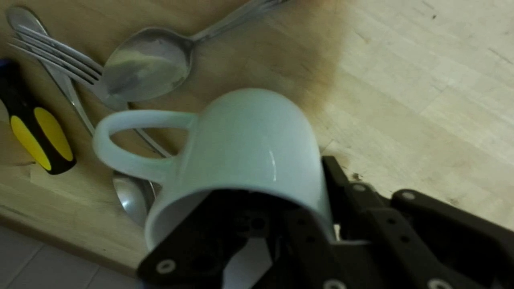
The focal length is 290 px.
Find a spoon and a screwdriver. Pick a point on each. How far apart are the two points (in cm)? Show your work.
Spoon: pixel (151, 66), depth ≈ 17.6 cm
Screwdriver: pixel (40, 132), depth ≈ 23.0 cm
Difference in the image plane ≈ 11.2 cm
Depth difference = 23.0 − 17.6 = 5.4 cm
Total distance = √(difference in the image plane² + depth difference²) = √(11.2² + 5.4²) = 12.4 cm
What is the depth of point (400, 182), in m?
0.231
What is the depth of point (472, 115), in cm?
19.0
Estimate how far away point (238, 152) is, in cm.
12.2
